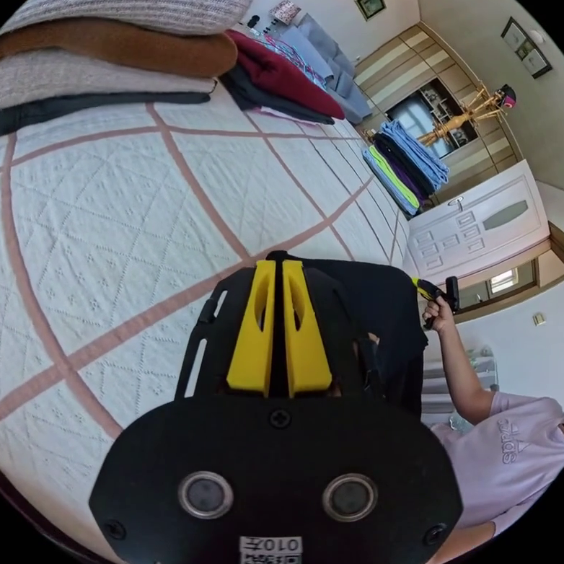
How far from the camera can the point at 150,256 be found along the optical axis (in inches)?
6.51

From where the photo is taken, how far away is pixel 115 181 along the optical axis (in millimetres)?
151

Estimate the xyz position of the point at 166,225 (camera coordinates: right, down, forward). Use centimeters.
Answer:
(-11.9, -5.7, 18.3)

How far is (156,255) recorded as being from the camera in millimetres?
170

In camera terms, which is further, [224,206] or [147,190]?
[224,206]

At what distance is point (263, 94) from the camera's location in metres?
0.320

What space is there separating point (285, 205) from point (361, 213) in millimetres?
320

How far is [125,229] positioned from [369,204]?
68.2cm

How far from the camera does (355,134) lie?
0.994 meters

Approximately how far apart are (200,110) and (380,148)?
3.059 feet

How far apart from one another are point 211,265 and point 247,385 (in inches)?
6.48

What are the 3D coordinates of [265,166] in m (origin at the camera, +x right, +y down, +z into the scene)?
(-0.028, -0.200, 0.316)

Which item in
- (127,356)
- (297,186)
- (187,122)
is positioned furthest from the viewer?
(297,186)

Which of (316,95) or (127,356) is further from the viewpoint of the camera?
(316,95)

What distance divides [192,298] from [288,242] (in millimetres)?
162

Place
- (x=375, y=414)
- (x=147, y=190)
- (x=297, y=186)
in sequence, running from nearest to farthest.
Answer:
(x=375, y=414) < (x=147, y=190) < (x=297, y=186)

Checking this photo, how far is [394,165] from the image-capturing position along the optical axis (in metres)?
0.834

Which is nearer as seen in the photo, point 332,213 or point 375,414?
point 375,414

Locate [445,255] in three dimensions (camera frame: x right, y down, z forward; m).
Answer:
(2.300, -0.313, 2.292)

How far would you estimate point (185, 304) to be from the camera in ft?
0.582

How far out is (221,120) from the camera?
0.281 metres

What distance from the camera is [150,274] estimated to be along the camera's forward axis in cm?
16.2

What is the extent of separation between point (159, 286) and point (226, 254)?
82 millimetres
